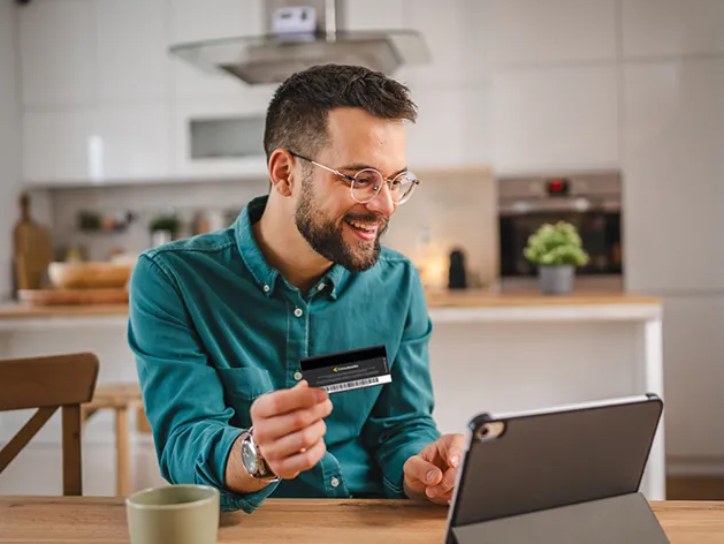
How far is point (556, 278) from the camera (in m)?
3.34
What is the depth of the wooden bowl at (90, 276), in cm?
322.5
